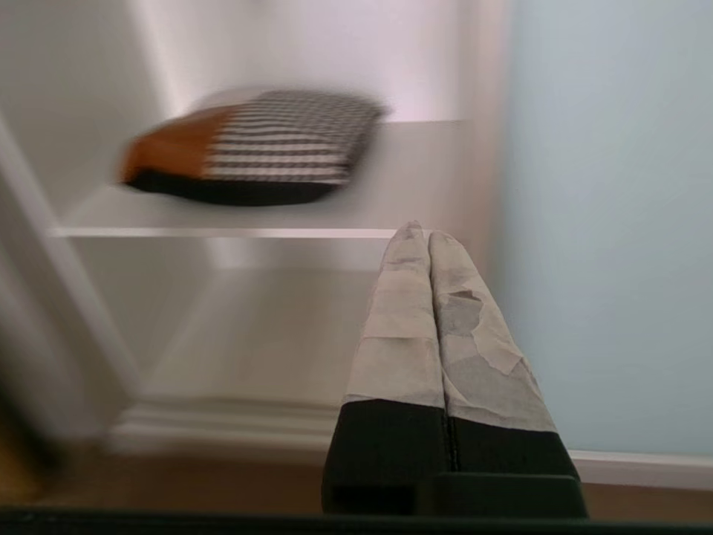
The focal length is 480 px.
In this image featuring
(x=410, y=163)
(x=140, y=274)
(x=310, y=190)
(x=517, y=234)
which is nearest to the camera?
(x=517, y=234)

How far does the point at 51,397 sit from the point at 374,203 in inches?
30.99

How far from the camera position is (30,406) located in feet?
3.434

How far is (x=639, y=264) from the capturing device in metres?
0.660

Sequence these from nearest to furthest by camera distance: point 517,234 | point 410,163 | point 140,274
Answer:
point 517,234 → point 410,163 → point 140,274

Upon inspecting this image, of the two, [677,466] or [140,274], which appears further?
[140,274]

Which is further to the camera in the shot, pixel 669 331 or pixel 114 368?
pixel 114 368

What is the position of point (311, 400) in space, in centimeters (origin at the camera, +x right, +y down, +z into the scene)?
(-10.0, 30.4, 110.5)

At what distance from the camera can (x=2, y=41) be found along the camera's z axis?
2.555 ft

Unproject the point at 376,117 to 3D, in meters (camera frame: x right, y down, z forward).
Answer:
(0.047, -0.335, 1.070)

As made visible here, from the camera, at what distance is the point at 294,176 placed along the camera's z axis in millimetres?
784

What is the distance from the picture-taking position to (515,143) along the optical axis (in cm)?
58.7

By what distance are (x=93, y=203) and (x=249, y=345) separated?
19.78 inches

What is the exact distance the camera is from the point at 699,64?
19.82 inches

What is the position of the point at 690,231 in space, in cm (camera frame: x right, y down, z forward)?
(45.1, -4.9, 61.9)

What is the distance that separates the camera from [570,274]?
687mm

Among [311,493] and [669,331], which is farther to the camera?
[311,493]

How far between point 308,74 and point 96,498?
1.031 meters

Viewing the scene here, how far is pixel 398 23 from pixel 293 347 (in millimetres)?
793

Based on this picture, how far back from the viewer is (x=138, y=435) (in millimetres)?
1126

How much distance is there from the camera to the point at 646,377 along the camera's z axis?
0.787 metres

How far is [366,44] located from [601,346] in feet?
2.528

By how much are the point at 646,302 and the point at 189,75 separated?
42.21 inches
